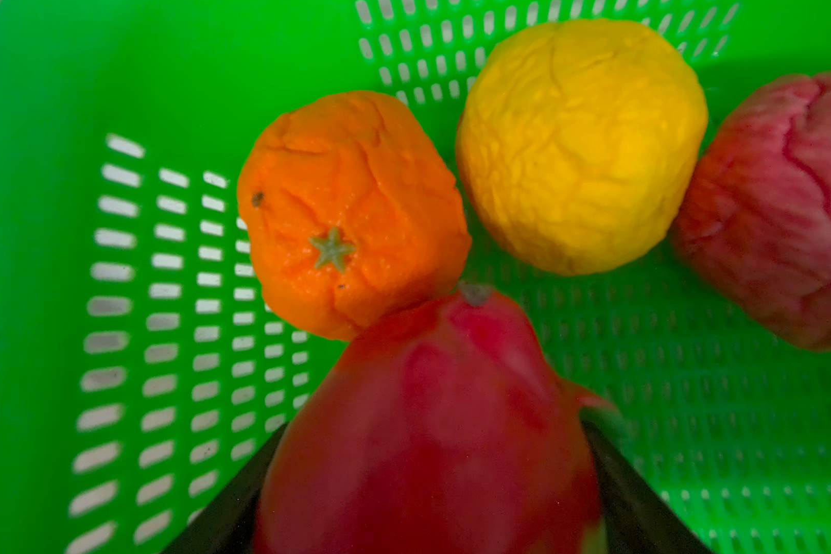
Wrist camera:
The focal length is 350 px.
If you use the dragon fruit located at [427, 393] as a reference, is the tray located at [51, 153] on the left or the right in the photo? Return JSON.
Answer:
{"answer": "left"}
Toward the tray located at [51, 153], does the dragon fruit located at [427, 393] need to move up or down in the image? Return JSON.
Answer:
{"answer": "up"}
